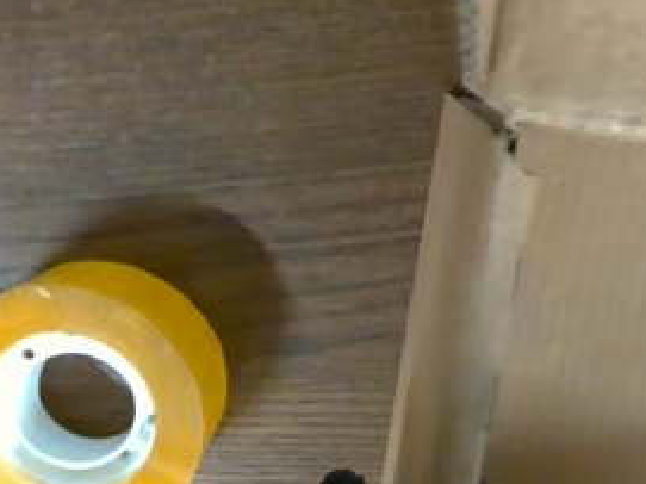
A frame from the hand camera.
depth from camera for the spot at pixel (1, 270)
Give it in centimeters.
17.4cm
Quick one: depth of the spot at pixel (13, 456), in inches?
6.5in
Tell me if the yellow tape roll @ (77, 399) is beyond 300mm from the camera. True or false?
false
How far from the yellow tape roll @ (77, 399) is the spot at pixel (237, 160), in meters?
0.065m
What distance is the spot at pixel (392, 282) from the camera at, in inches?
6.4in
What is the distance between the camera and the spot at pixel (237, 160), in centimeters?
16.3cm
